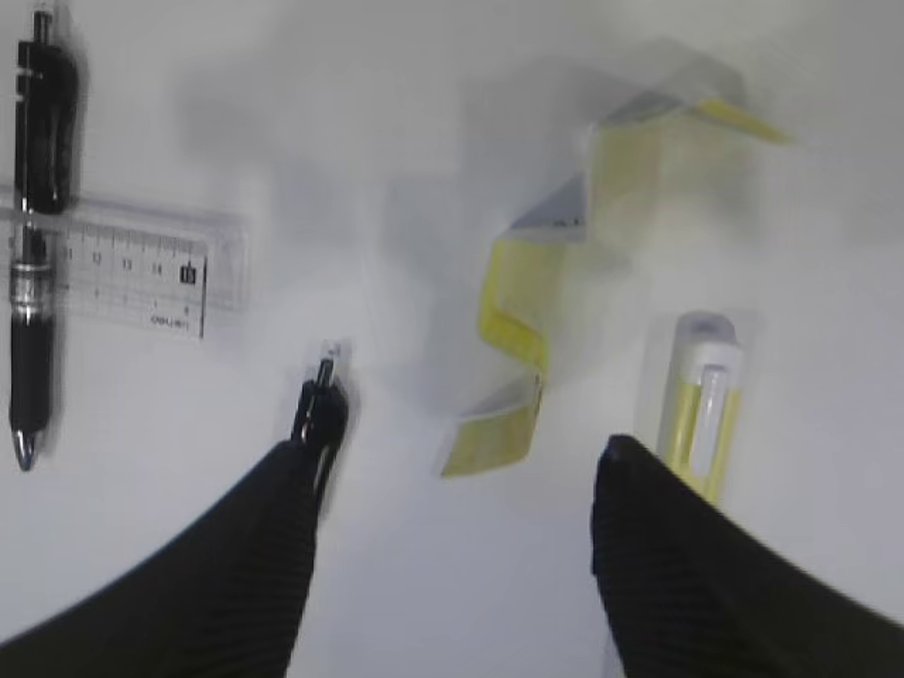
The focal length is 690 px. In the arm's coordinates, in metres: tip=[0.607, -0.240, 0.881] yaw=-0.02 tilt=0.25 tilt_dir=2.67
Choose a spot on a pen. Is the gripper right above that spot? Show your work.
Pen: pixel (48, 78)
Going straight down, the gripper lands at: (504, 316)
Gap right in the picture ≈ -0.137 m
Gap up in the picture ≈ 0.062 m
Picture right, in the arm's axes = (cos(yaw), sin(yaw)) = (cos(-0.02), sin(-0.02)) = (1.000, -0.020)
Picture up, in the arm's axes = (-sin(yaw), cos(yaw)) = (0.020, 1.000)
Move = gap right · picture right + gap up · picture up = -0.137 · (1.000, -0.020) + 0.062 · (0.020, 1.000) = (-0.136, 0.065) m
Goal = tip + move = (0.607, -0.240) + (-0.136, 0.065) = (0.471, -0.175) m
Length of the move = √((-0.136)² + 0.065²) = 0.151 m
Lined up (within 0.02 m)? 0.151 ≥ 0.02, so no
